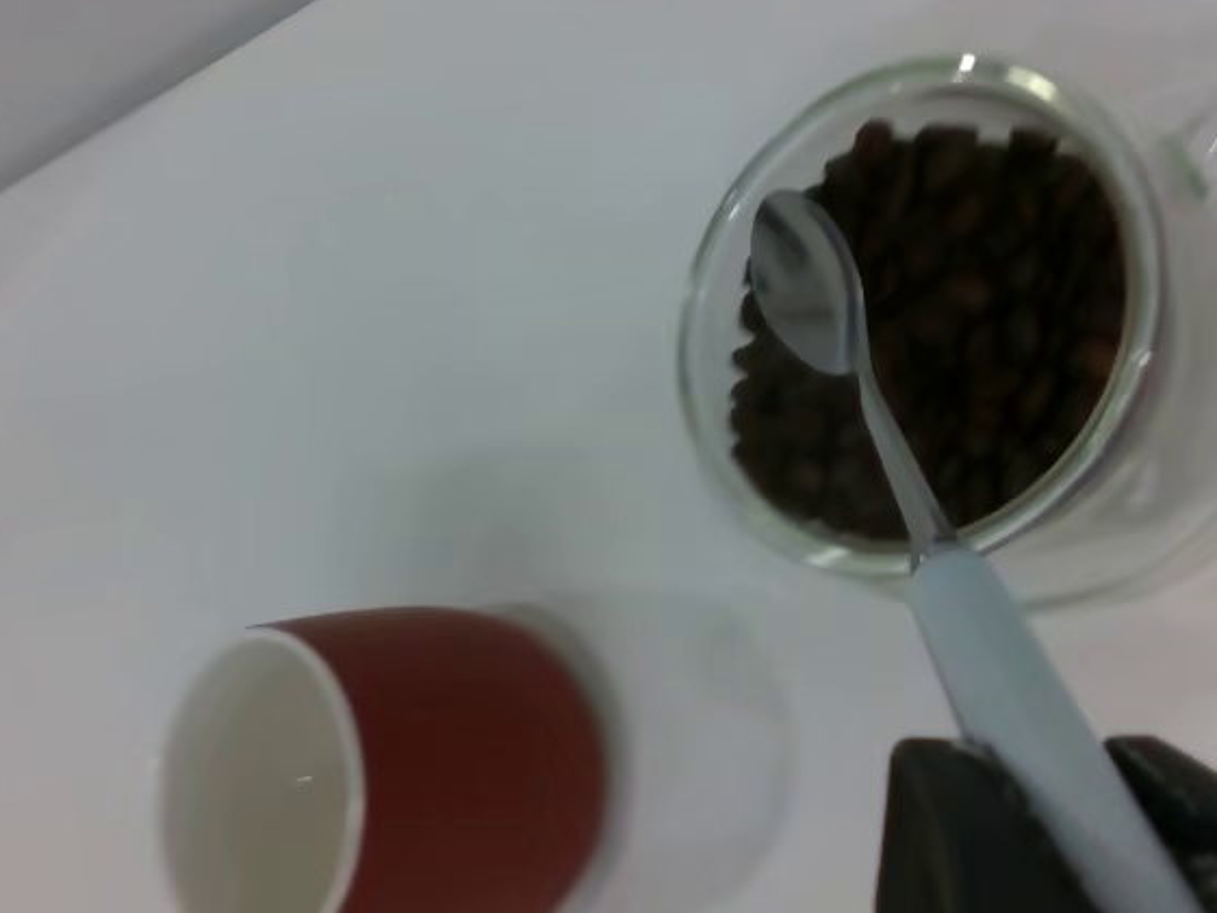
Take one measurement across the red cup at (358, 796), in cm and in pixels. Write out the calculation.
Real size ≈ 11.1 cm
Opposite edges: (163, 796), (604, 796)
Size in the image = 604 - 163 = 441 px
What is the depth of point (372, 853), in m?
0.285
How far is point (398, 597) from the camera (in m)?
0.413
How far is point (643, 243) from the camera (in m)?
0.365
